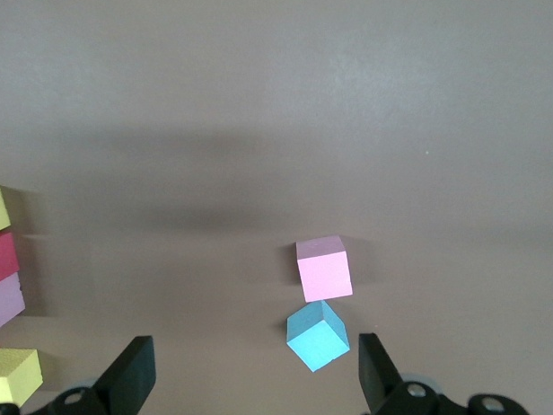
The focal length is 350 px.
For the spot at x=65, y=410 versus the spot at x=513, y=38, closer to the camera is the spot at x=65, y=410.
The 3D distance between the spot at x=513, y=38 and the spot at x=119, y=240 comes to 0.560 metres.
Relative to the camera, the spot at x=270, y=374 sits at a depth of 0.539 metres.
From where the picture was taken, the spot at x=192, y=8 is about 0.406 metres away.
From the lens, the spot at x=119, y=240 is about 0.488 metres away.
